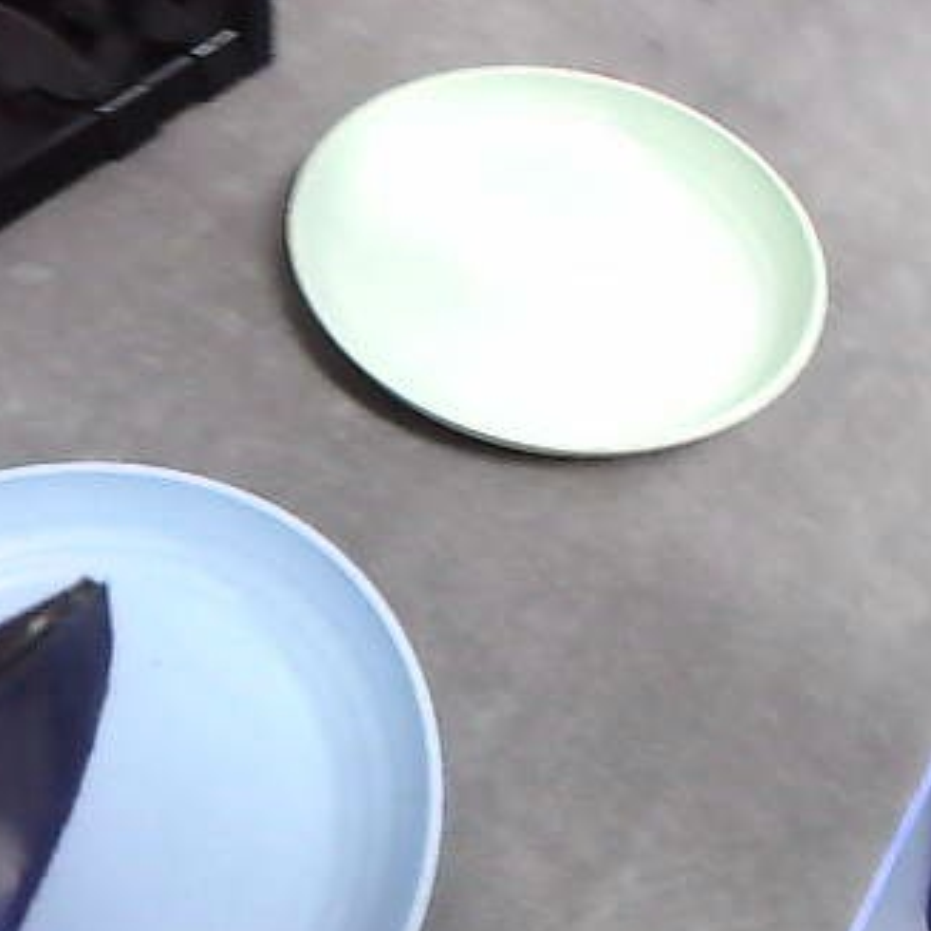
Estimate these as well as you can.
Q: Gripper needs to face the blue plate at (237, 881). What's the shift across and up/down?
[1] 0.080 meters left, 0.172 meters up [2] 0.080 meters left, 0.172 meters down [3] 0.080 meters right, 0.172 meters down [4] 0.080 meters right, 0.172 meters up
A: [2] 0.080 meters left, 0.172 meters down
Q: Distance from the jaw tips to the blue plate at (237, 881) along the approach axis?
[1] 0.310 meters [2] 0.151 meters
A: [2] 0.151 meters
Q: the pale green plate at (542, 251) less than 0.2 meters from the end effector fingertips
[1] Yes [2] No
A: [2] No
